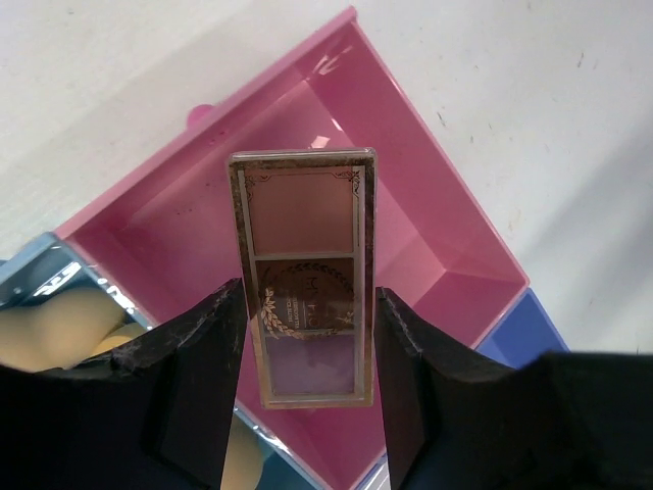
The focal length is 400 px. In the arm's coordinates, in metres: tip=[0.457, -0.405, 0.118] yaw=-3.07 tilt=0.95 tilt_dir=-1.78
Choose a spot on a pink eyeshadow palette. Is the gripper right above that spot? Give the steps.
Pink eyeshadow palette: pixel (304, 235)
Spot straight below the gripper: (310, 293)
Gap right in the image ≈ -0.008 m
Gap up in the image ≈ 0.021 m
Image right, in the arm's axes = (cos(yaw), sin(yaw)) = (cos(-3.07), sin(-3.07)) = (-0.997, -0.072)
Image up, in the arm's axes = (-sin(yaw), cos(yaw)) = (0.072, -0.997)
Move = gap right · image right + gap up · image up = -0.008 · (-0.997, -0.072) + 0.021 · (0.072, -0.997) = (0.009, -0.020) m
New position = tip + move = (0.457, -0.405) + (0.009, -0.020) = (0.466, -0.425) m
Distance to move = √(0.009² + (-0.020)²) = 0.022 m
Lined up (within 0.02 m)? 0.022 ≥ 0.02, so no
